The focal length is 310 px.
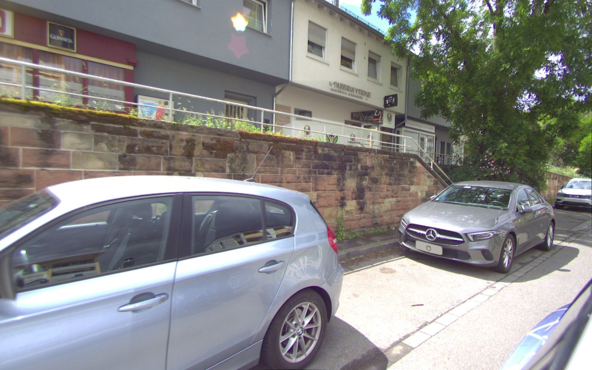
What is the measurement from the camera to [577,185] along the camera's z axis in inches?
676

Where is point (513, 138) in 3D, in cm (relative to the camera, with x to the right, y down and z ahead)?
(822, -154, 1134)

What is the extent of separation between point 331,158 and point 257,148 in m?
1.75

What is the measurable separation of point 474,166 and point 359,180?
27.4 ft

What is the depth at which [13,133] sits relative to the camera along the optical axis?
3.12m

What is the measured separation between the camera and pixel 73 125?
11.3 ft

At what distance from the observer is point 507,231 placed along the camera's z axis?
4.86 meters

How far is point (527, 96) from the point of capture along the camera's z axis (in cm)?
1216

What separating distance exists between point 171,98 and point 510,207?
5.90 m

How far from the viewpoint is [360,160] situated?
6668 mm

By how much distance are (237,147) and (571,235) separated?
30.5ft

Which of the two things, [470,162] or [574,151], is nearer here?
[470,162]

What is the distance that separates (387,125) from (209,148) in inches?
512

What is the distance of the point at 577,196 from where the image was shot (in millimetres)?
15190

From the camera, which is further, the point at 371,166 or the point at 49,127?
the point at 371,166

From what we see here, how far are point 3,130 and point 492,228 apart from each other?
21.0 feet

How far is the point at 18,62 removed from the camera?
127 inches

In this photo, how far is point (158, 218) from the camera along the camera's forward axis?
3.12 m

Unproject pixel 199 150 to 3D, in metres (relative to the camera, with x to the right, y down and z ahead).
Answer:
(-1.31, -0.43, 4.32)

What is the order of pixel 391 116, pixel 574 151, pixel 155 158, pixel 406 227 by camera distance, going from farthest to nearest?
pixel 574 151, pixel 391 116, pixel 406 227, pixel 155 158

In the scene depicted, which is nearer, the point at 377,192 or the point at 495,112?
the point at 377,192

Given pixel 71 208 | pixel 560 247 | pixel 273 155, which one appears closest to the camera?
pixel 71 208

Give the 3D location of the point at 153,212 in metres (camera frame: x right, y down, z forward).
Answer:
(-1.21, 0.26, 2.67)
